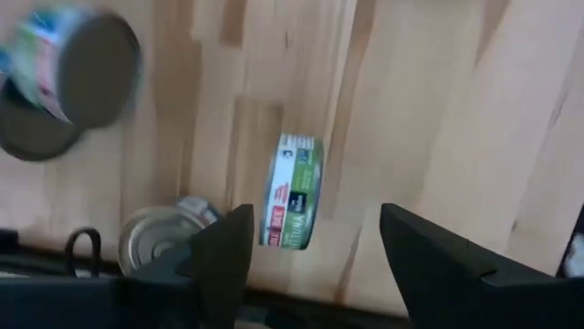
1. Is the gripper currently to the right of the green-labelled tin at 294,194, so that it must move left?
yes
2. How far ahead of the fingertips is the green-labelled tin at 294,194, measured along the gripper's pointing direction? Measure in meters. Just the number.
0.061
